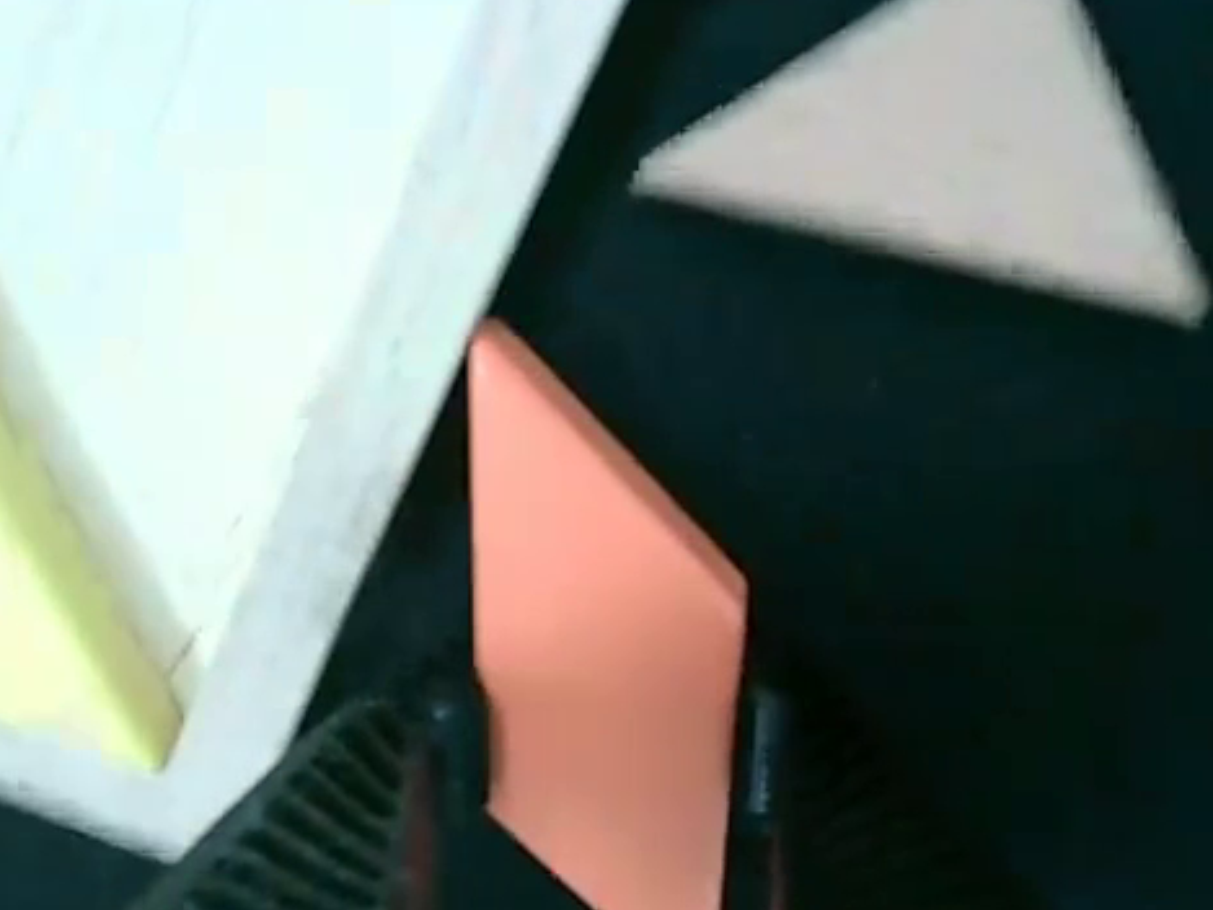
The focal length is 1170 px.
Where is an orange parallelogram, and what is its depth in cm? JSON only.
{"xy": [598, 670], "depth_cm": 11.3}
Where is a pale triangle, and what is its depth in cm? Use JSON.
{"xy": [950, 146], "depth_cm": 10.0}
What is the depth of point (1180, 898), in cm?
13.3
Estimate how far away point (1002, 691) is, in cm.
12.2
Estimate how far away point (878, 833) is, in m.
0.099
